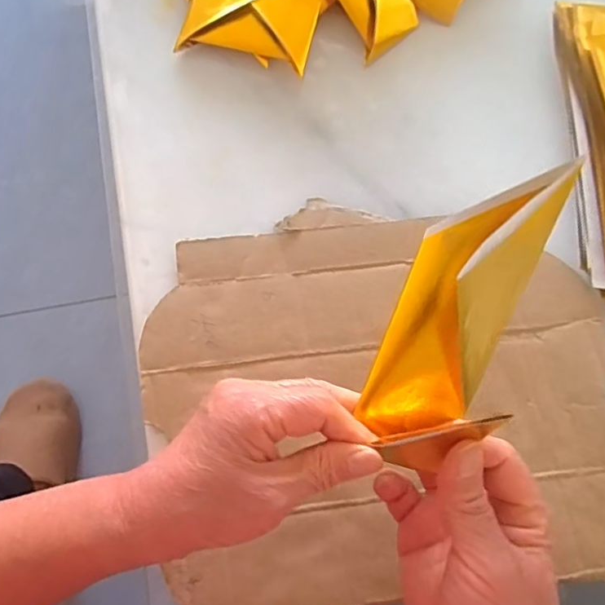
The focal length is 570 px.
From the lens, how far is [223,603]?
340 mm

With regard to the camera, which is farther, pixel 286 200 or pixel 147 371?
pixel 286 200

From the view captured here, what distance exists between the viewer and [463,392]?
0.30m

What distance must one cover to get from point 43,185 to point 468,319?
0.76 metres

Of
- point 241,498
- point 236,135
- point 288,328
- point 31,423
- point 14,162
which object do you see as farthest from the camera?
point 14,162

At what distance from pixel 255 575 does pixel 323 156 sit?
0.963ft

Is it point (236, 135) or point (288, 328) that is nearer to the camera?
point (288, 328)

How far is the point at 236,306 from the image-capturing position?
389 mm

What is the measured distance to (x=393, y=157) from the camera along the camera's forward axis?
0.44 metres

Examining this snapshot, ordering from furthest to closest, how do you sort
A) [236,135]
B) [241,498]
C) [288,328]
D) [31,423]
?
[31,423] > [236,135] > [288,328] > [241,498]

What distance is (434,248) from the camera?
0.947 ft

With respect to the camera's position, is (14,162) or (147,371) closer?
(147,371)

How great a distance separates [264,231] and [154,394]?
5.49 inches

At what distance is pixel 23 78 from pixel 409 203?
80.9 cm

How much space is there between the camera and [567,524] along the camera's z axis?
1.241ft

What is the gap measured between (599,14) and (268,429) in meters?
0.47

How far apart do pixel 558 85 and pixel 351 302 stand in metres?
0.25

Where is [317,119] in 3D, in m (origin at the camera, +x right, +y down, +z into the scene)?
(0.011, -0.144, 0.448)

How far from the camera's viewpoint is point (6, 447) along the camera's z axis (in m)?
0.69

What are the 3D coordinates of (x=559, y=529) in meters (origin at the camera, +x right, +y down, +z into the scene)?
(0.156, 0.139, 0.376)

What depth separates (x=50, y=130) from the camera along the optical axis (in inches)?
34.54

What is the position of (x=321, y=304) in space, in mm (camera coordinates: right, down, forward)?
(12, 1, 399)

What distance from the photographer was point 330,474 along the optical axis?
0.28 meters
